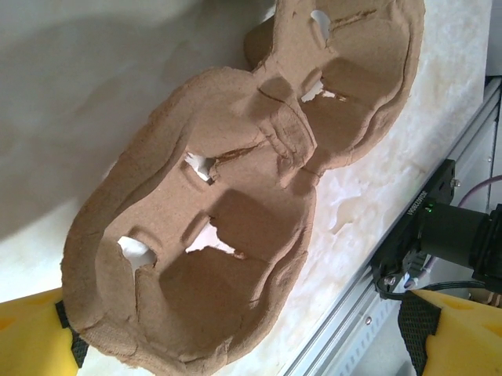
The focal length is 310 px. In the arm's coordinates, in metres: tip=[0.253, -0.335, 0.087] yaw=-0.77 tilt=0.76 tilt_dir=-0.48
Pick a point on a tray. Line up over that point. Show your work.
Tray: pixel (235, 196)
Spot straight below the gripper: (153, 239)
Gap right in the picture ~ 0.042 m
Gap up in the picture ~ 0.014 m
Picture right, in the arm's axes = (cos(yaw), sin(yaw)) = (cos(-0.77), sin(-0.77)) = (0.718, -0.696)
Picture up, in the arm's axes = (-sin(yaw), cos(yaw)) = (0.696, 0.718)
Move = gap right * picture right + gap up * picture up = 0.042 * (0.718, -0.696) + 0.014 * (0.696, 0.718) = (0.040, -0.019) m
Target = tip + move = (0.253, -0.335) + (0.040, -0.019) = (0.293, -0.354) m
Length of the move = sqrt(0.040**2 + (-0.019)**2) = 0.044 m
Lined up already (within 0.02 m)? 0.044 >= 0.02, so no
